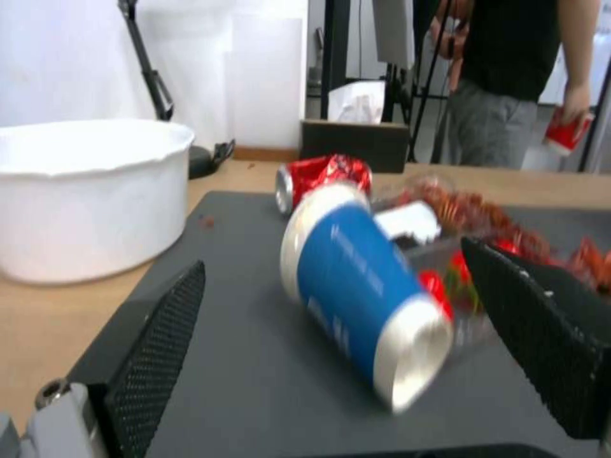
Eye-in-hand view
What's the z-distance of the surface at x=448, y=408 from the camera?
20.3 centimetres
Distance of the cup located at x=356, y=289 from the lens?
19.8 centimetres
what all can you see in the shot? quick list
A white tub, a blue and white cylinder, a red can, some clear packs with red stuff in them, a tissue box, black gripper fingers and a person in the back.
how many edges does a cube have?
12 edges
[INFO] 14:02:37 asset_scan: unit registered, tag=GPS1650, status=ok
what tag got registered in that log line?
The registered tag is GPS1650.
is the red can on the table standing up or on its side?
It's lying on its side.
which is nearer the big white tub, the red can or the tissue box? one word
Can
